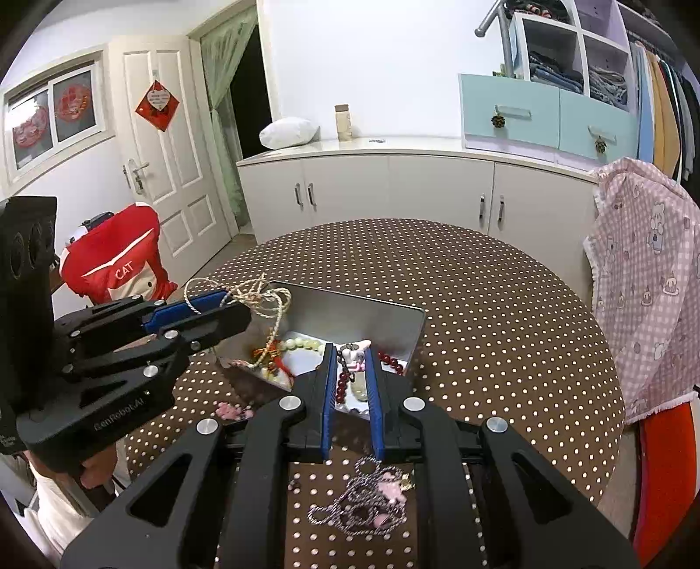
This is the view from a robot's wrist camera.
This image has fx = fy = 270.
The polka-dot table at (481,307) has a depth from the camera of 0.271 metres.
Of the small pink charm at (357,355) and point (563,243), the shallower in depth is the small pink charm at (357,355).
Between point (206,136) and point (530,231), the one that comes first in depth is point (530,231).
